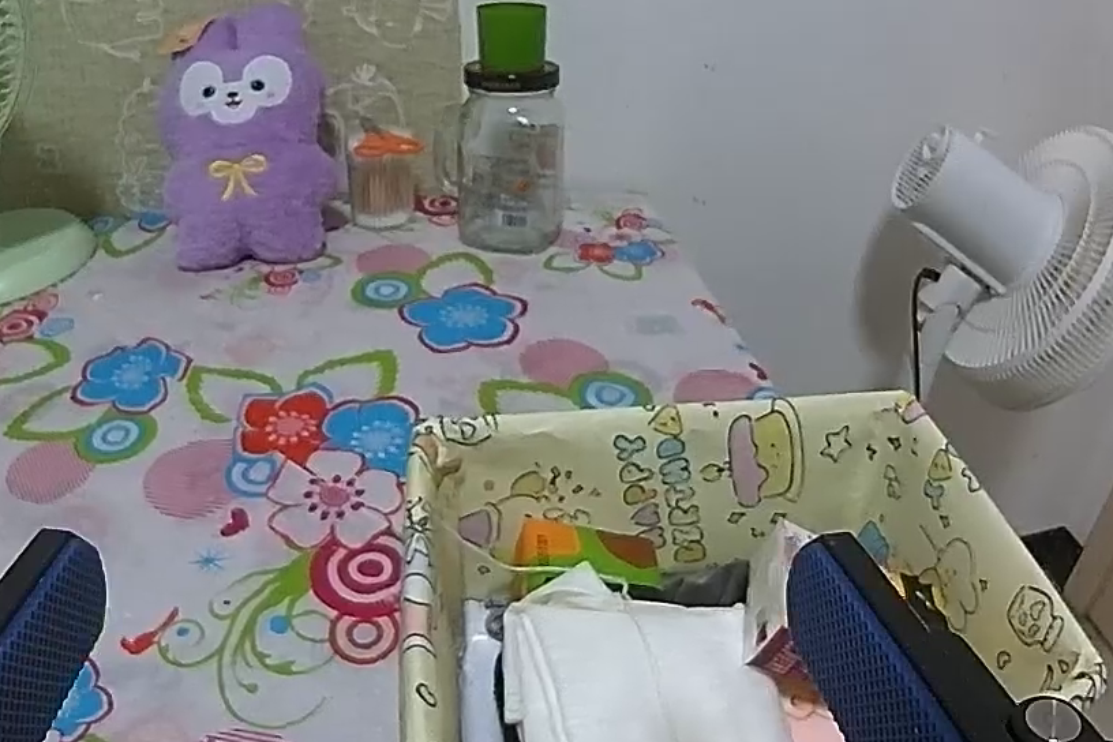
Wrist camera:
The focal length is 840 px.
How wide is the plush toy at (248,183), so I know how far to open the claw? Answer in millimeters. 121 mm
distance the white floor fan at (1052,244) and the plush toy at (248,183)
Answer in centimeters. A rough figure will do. 70 cm
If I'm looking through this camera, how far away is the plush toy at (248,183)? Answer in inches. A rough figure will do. 25 in
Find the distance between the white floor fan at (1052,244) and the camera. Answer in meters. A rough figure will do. 0.62 m
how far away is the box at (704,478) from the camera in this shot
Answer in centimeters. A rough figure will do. 30 cm
